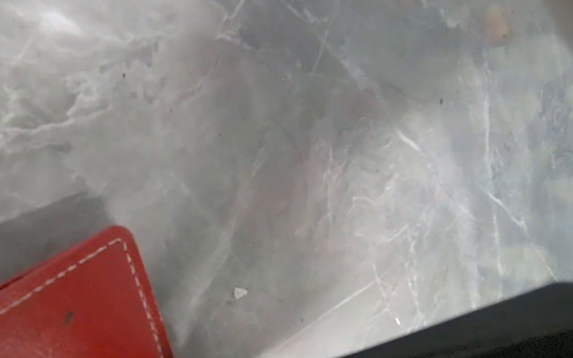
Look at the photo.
Prompt: Ranking the point at x=120, y=289 and the point at x=120, y=45 by distance from the camera, which comes out farther? Use a full sentence.
Response: Comparing the point at x=120, y=289 with the point at x=120, y=45, the object at greater depth is the point at x=120, y=45.

Prompt: How far back from the lens is the point at x=291, y=199 in centimetres? Use a full sentence.
Response: From the lens, the point at x=291, y=199 is about 17.5 cm away.

Prompt: Let me know the depth of the point at x=408, y=126. Give it in centimetres. Use a full sentence.
Response: The distance from the camera to the point at x=408, y=126 is 24.9 cm.

Prompt: Distance of the point at x=101, y=183 relative to the point at x=291, y=199 in centimetres? Use a full sentence.
Response: Measured in 3D, the distance from the point at x=291, y=199 to the point at x=101, y=183 is 8.0 cm.

Prompt: Please compare the point at x=347, y=37 and the point at x=101, y=183 and say which is nearer to the camera. Use a full sentence.
Response: Checking the point at x=347, y=37 against the point at x=101, y=183, the one with less depth is the point at x=101, y=183.

Prompt: Depth to the point at x=178, y=20, please. Give it in centimetres. Use a full sentence.
Response: From the viewpoint of this photo, the point at x=178, y=20 is 14.2 cm away.

Prompt: The point at x=120, y=289 is how far from the point at x=178, y=20 in centimetres? Use a full sentence.
Response: The point at x=120, y=289 lies at a distance from the point at x=178, y=20 of about 8.4 cm.

Prompt: How distant is the point at x=120, y=45 from the point at x=408, y=126 in centimetres? Use a full sentence.
Response: The point at x=408, y=126 and the point at x=120, y=45 sit about 16.1 cm from each other.

